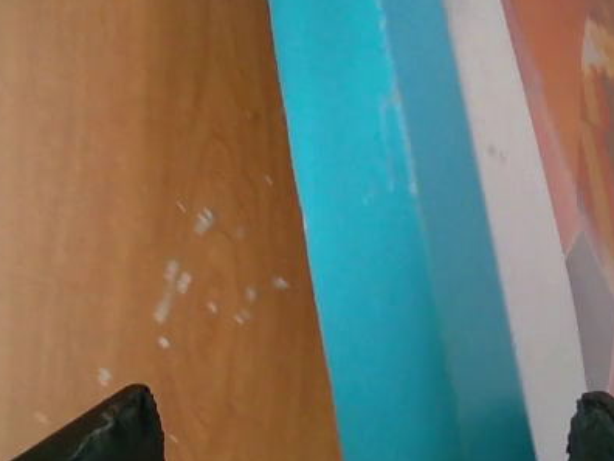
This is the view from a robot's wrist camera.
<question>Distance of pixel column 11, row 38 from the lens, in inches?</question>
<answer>About 12.5 in</answer>
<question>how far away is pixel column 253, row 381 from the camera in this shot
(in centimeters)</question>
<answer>About 32.9 cm</answer>
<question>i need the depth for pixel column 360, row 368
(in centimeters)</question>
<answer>About 8.8 cm</answer>
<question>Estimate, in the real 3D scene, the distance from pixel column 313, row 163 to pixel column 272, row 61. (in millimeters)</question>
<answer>About 276 mm</answer>
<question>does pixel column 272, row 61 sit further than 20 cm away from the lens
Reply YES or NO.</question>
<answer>YES</answer>
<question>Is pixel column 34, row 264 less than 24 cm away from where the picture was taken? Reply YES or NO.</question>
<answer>NO</answer>
